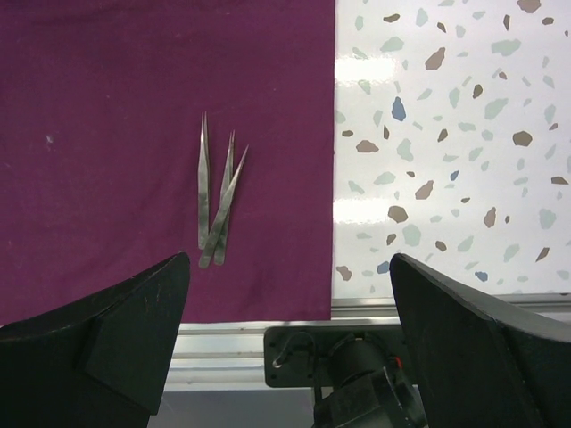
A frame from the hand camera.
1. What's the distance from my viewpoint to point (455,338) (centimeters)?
9.0 centimeters.
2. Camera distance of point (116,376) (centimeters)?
8.7 centimeters.
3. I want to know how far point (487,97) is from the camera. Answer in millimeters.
319 millimeters.
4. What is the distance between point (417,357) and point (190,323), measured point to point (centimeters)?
30.2 centimeters.
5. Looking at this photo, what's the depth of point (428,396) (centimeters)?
10.8 centimeters.
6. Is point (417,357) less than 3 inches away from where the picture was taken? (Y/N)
N.
